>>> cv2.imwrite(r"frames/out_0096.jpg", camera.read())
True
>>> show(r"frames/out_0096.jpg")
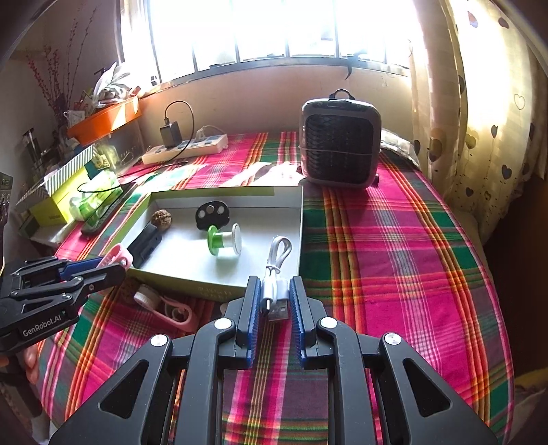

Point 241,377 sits 138mm from the camera.
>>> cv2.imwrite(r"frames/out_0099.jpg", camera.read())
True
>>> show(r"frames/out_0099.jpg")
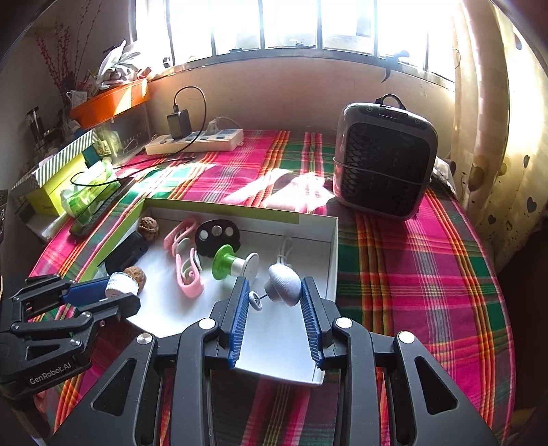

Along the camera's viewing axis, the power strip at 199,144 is 408mm out.
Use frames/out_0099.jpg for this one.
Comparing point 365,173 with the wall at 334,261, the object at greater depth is point 365,173.
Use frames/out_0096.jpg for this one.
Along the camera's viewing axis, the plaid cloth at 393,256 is 208mm out.
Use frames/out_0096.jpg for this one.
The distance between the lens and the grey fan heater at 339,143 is 258mm.
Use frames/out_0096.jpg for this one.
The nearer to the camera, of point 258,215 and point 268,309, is point 268,309.
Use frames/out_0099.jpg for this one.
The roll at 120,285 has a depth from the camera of 128mm.
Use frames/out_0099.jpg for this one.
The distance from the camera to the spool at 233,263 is 174mm.
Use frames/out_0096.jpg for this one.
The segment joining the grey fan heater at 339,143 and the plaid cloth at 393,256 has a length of 161mm.
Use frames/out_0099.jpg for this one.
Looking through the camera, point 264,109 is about 484mm away.
